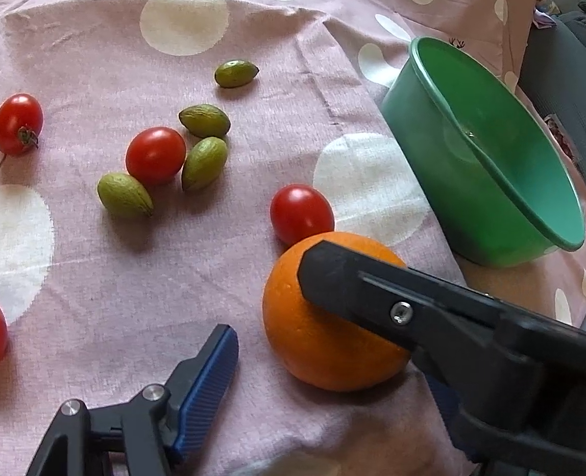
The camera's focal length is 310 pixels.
Operator: Could you figure out which of the point at (250,277) and the point at (283,397) is farther away?
Robot: point at (250,277)
Operator: Depth reading at the point at (296,235) (mm)? Leave out the unit.
Robot: 140
Operator: For this image, determine the depth of the point at (353,231). Report lengths in mm. Leave out the unit.
Robot: 158
Operator: Work out whether the point at (202,168) or the point at (213,361) is the more distant one.
Robot: point at (202,168)
Operator: For the log: distance between the point at (283,397) and the point at (296,235) (mm)? Leave out the unit.
Robot: 69
Operator: From this vantage point, how far off is the point at (504,77) (mm)? Leave out the unit.
Robot: 500
